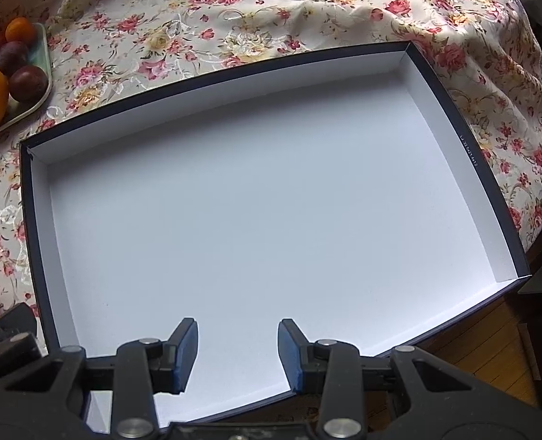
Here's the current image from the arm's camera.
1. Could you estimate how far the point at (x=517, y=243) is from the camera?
21.5cm.
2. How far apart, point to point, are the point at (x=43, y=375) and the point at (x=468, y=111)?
36.0cm.
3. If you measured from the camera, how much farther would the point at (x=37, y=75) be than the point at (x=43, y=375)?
17.8cm.
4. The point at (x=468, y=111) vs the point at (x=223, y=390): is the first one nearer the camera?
No.
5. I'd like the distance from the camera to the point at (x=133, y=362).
7.5cm.
